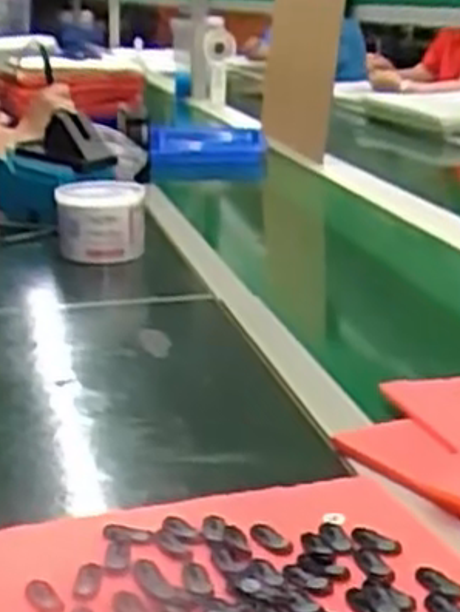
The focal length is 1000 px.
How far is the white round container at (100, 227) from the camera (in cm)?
128.5
